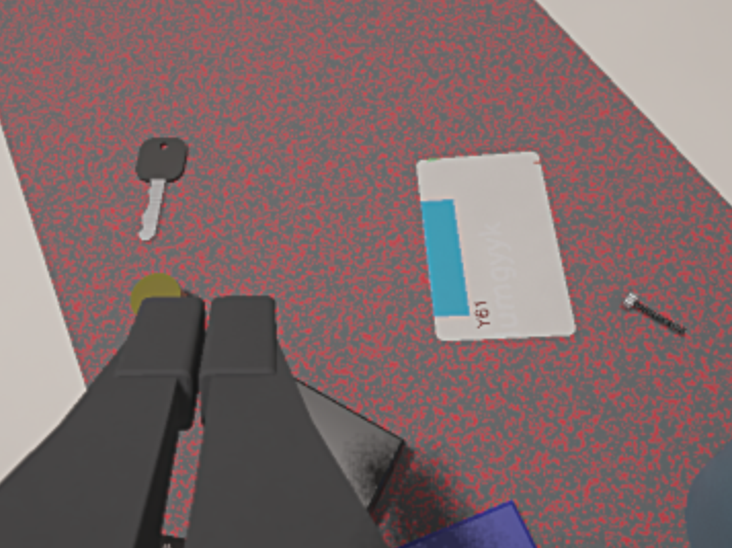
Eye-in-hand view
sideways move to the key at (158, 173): Left 4.3 centimeters
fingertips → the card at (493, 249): 20.8 centimeters
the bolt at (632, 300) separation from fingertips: 21.7 centimeters
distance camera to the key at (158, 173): 33.0 centimeters
